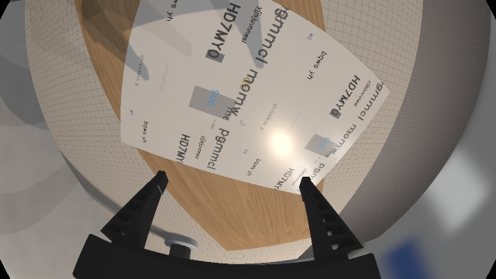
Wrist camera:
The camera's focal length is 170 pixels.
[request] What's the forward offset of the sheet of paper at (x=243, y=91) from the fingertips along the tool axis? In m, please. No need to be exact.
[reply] Something like 0.08 metres.
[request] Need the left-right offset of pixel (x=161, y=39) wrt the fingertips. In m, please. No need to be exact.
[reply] Close to 0.07 metres left.
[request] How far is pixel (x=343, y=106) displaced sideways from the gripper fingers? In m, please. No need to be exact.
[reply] Something like 0.12 metres right.
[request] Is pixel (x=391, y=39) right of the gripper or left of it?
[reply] For pixel (x=391, y=39), it's right.
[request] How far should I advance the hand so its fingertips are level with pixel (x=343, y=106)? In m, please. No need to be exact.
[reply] Looks like 0.08 metres.
